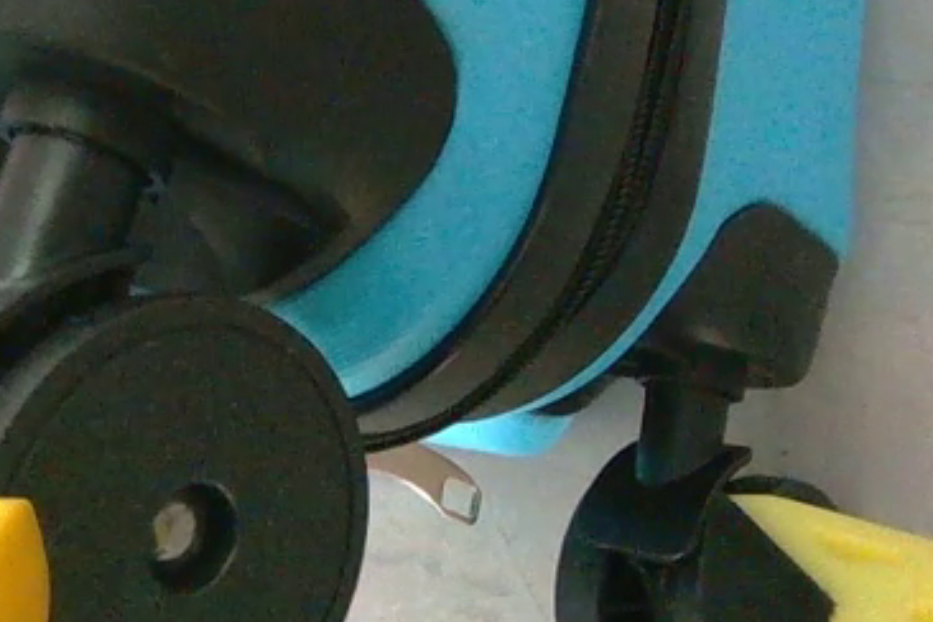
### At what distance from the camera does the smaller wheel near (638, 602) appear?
205 mm.

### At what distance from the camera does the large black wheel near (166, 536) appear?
114 mm.

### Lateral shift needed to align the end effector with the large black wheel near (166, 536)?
Left: 23 mm.

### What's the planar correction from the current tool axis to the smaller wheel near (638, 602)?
Right: 56 mm, down: 97 mm.

